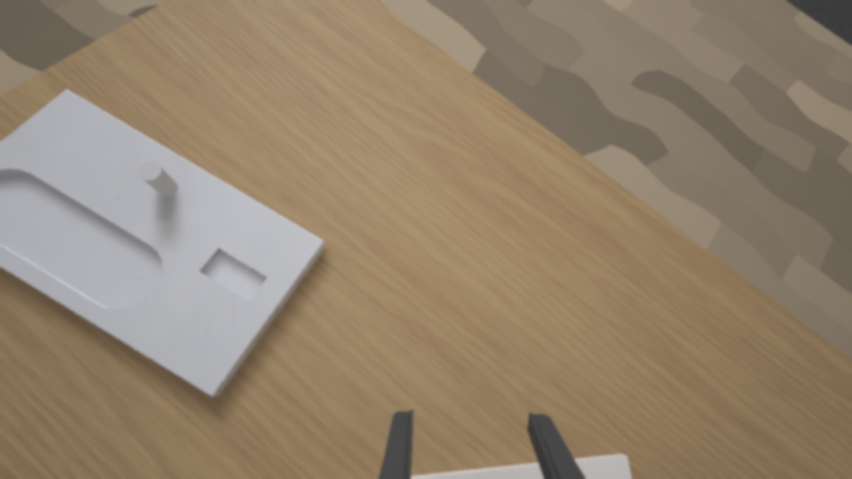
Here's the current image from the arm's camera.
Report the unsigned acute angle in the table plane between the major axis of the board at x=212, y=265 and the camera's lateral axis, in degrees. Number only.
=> 29
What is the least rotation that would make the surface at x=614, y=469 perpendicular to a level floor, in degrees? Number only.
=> 90
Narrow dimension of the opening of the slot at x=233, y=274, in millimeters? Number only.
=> 13
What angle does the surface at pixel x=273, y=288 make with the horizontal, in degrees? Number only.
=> 0
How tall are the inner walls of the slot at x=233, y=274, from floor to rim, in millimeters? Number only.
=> 4
